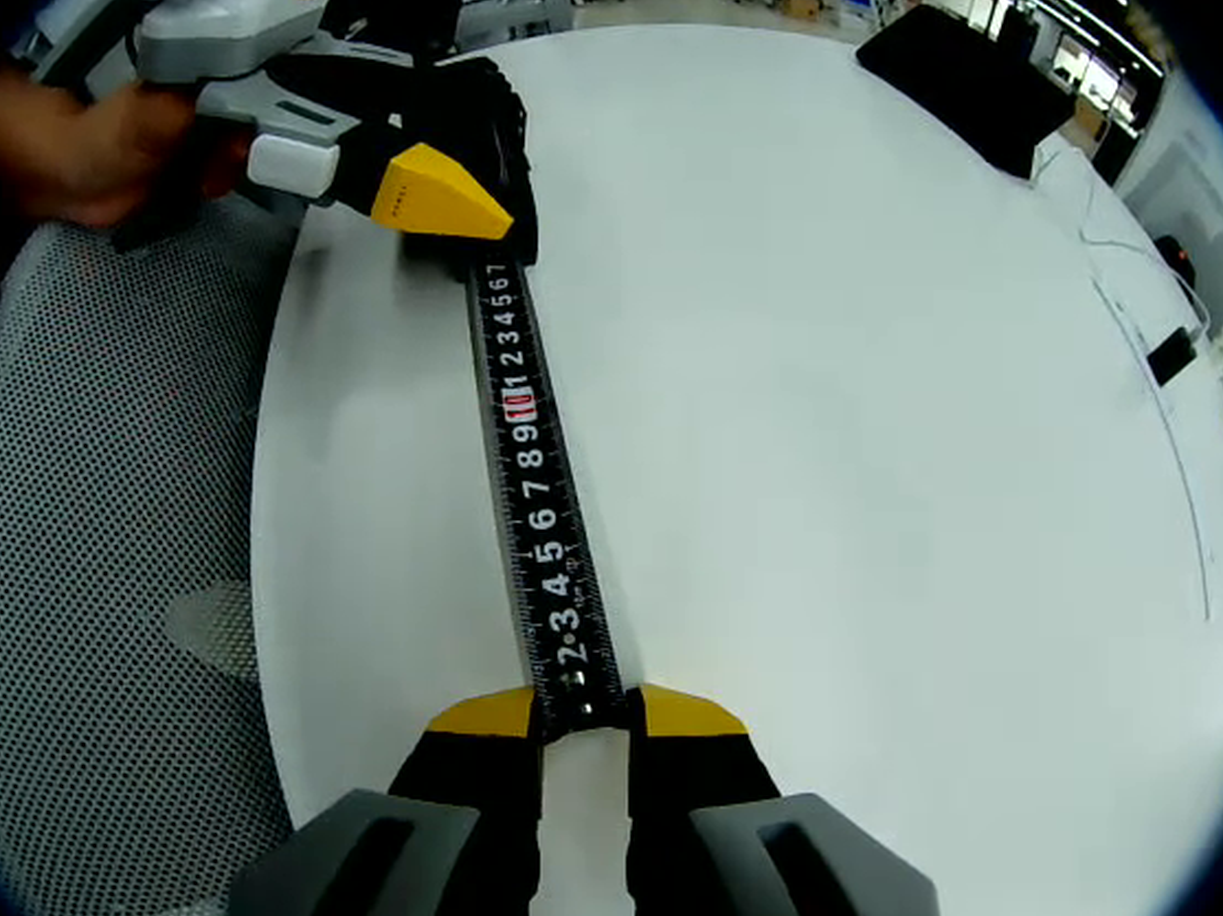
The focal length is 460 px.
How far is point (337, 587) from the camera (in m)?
0.143
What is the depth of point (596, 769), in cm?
11.6
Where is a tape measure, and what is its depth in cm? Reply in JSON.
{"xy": [578, 695], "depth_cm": 10.4}
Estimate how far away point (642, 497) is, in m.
0.148
